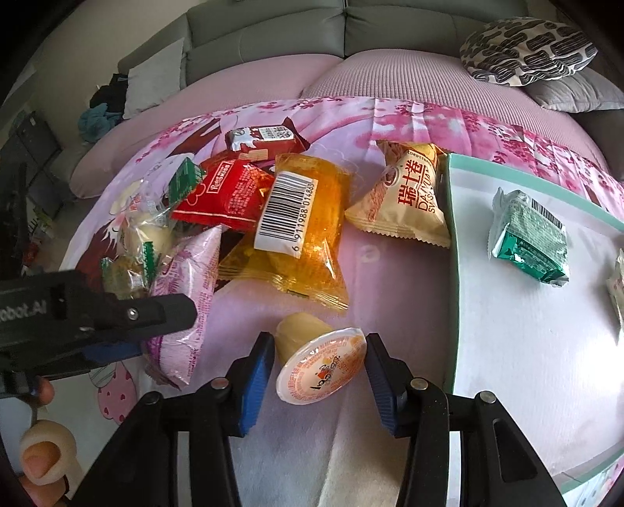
<question>Report the point-to-point distance between the spot at pixel [394, 171] and the spot at pixel [474, 231]. Give it in millimeters.</question>
<answer>Just about 74 millimeters.</answer>
<question>What's farther from the viewpoint: the spot at pixel [474, 231] or the spot at pixel [415, 366]?</question>
<answer>The spot at pixel [474, 231].</answer>
<question>Can you tell me which is farther away, the spot at pixel [349, 212] or the spot at pixel [485, 340]?</question>
<answer>The spot at pixel [349, 212] is farther.</answer>
<question>How much distance lies between the spot at pixel [485, 340] and the spot at pixel [418, 150], point to point (millimeters)?</question>
<answer>Estimated: 128 millimeters.</answer>
<question>Need the closer of the spot at pixel [394, 171] and the spot at pixel [211, 146] to the camera.</question>
<answer>The spot at pixel [394, 171] sits closer.</answer>
<question>What's the camera's distance to the spot at pixel [418, 150] (millimeters)?</question>
<answer>The spot at pixel [418, 150] sits about 136 millimeters away.</answer>
